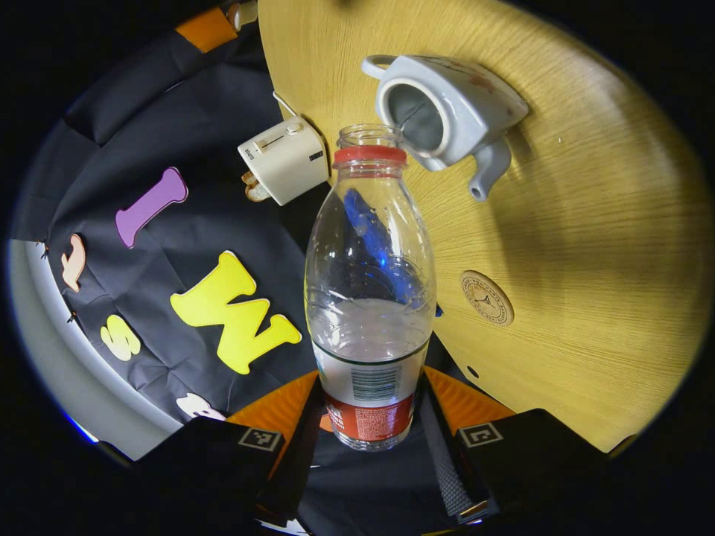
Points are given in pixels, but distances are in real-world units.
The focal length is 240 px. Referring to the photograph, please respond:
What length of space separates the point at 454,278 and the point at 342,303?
31.0 cm

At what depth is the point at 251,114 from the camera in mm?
496

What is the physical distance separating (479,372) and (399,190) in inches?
25.75

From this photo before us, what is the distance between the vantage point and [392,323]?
9.1 cm

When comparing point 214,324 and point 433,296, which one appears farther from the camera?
point 214,324

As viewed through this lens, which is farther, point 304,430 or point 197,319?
point 197,319

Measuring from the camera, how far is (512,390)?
39.2 centimetres

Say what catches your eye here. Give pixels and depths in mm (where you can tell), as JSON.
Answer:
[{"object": "clear plastic water bottle", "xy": [370, 297]}, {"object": "round coaster", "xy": [487, 297], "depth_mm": 298}, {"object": "white teapot", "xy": [452, 111]}]

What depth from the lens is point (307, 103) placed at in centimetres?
34.3

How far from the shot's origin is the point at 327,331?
9.5 cm

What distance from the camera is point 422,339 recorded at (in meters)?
0.099

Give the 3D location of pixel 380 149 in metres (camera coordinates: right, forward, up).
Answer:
(0.009, 0.088, 0.056)

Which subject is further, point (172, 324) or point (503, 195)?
point (172, 324)

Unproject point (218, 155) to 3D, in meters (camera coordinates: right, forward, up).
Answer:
(-0.416, 0.542, 0.379)

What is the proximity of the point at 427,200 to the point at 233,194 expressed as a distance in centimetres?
57.6

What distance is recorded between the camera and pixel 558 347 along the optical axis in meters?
0.193

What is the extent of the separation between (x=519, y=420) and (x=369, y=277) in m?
0.090

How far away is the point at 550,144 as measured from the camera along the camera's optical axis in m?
0.094
